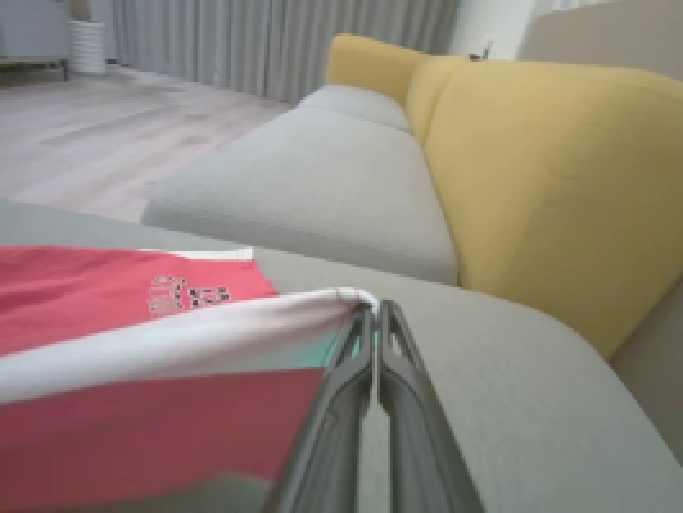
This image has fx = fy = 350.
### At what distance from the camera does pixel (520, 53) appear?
1494 mm

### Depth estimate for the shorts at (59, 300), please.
278 mm

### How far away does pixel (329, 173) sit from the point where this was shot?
745 mm

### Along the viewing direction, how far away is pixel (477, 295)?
471 mm

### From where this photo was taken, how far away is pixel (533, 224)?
523 mm

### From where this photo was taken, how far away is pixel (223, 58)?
3387 mm

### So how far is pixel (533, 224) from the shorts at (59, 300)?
574 mm

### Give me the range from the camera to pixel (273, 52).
3331 mm

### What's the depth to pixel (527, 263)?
544 mm

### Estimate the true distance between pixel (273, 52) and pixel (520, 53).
2481 mm

